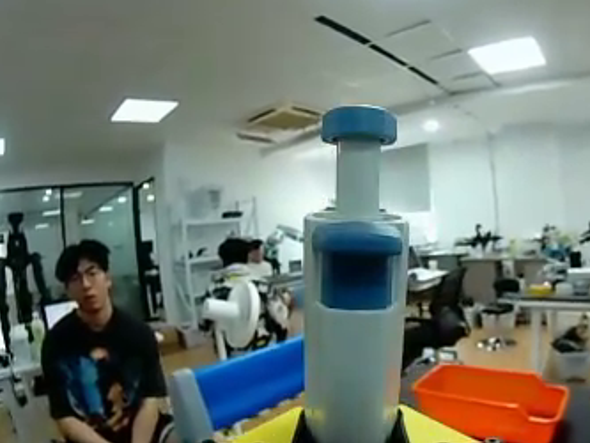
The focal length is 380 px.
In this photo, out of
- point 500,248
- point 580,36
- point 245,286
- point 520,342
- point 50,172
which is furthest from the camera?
point 50,172

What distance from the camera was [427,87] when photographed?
3613 mm

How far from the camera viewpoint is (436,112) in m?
4.083

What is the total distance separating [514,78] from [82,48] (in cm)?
386.6

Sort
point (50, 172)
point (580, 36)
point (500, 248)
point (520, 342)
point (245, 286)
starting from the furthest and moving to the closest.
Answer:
point (50, 172), point (500, 248), point (520, 342), point (580, 36), point (245, 286)

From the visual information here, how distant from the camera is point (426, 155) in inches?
219.05

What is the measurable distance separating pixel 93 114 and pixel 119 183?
7.711 ft

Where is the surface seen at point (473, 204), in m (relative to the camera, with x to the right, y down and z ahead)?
(2.563, -0.294, 5.011)

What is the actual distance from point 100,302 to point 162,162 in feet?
13.160

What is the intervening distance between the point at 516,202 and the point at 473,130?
3.902ft

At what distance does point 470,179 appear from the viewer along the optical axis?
5.052 metres

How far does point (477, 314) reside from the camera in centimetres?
352.3

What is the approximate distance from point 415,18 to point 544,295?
2.013 meters

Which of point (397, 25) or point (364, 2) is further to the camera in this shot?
point (397, 25)

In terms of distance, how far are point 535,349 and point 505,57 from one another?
7.973ft

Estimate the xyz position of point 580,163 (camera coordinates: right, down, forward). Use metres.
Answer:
(3.682, -0.901, 3.886)

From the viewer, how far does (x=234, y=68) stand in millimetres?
3043

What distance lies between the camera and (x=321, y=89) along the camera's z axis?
12.084 feet

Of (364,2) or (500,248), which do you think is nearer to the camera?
(364,2)

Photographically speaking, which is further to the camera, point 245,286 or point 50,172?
point 50,172

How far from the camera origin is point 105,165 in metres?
5.430

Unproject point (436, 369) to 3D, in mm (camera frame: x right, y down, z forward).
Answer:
(302, 317, 724)

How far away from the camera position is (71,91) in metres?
2.830
